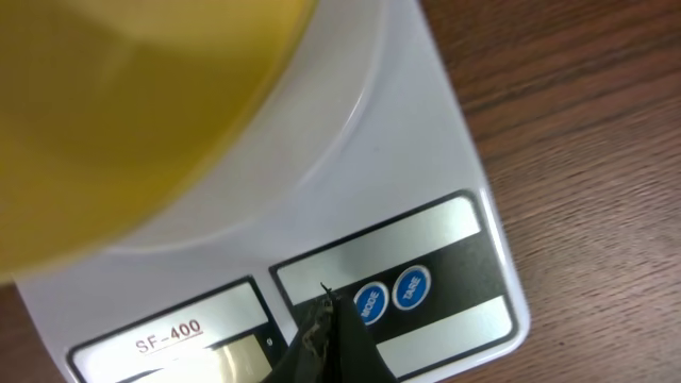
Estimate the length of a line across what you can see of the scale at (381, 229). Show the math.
True size ~ 15.2 cm
Edges: (40, 335), (479, 163)
Size in pixels = sqrt((479 - 40)**2 + (335 - 163)**2) = 471 px
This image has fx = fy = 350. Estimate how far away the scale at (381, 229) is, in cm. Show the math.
Distance from the camera = focal length * true size / size in pixels = 350 * 15.2 / 471 = 11.3 cm
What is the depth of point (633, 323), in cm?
13.2
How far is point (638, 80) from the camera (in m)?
0.125
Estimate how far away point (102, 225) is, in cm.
9.2
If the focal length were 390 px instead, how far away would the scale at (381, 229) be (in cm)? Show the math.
Distance from the camera = focal length * true size / size in pixels = 390 * 15.2 / 471 = 12.6 cm
